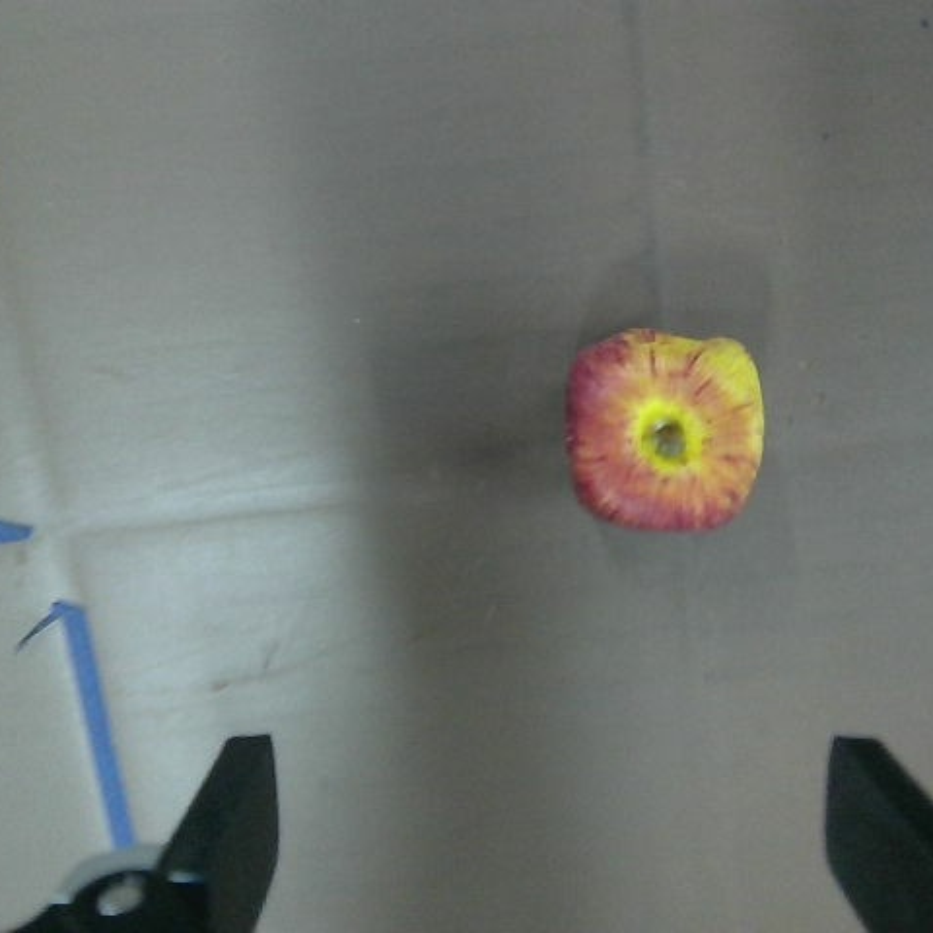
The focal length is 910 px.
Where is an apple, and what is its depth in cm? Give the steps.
Location: (661, 407)
Edge pixels: (664, 333), (664, 529)
Size in pixels = 529 − 333 = 196 px
Real size ≈ 6.0 cm
Depth = focal length × real size ÷ size in pixels = 910 × 6.0 ÷ 196 = 27.9 cm
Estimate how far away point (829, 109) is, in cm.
30.8
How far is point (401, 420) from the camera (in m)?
0.332
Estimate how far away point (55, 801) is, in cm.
36.6
